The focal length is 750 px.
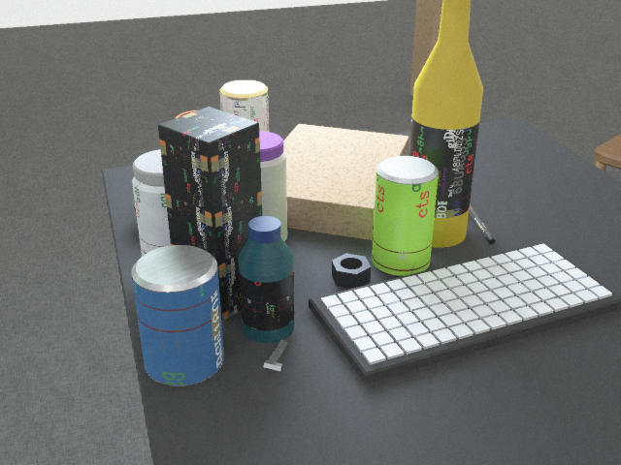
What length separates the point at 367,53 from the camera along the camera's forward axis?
434.1cm

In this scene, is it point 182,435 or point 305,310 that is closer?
point 182,435

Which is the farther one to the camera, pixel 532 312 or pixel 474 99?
pixel 474 99

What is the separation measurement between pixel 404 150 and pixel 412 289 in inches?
12.59

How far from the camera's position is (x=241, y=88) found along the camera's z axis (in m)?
1.019

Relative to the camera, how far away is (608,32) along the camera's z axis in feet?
15.613

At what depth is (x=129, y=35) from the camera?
4.692m

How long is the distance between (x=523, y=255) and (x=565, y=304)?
102mm

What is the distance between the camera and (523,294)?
0.771 meters

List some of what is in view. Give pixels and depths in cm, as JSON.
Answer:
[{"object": "hex key", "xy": [275, 357], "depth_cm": 69.8}, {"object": "box", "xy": [212, 189], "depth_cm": 68.4}]

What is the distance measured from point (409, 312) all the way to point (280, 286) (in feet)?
0.451

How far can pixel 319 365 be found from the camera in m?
0.699

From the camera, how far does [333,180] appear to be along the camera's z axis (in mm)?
946

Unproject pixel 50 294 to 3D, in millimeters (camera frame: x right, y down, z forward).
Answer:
(-762, 181, 2188)

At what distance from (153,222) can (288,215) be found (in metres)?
0.204

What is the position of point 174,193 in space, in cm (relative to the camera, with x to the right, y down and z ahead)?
(-13.2, -3.8, 72.4)

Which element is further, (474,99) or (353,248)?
(353,248)

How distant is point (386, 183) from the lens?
2.560 feet
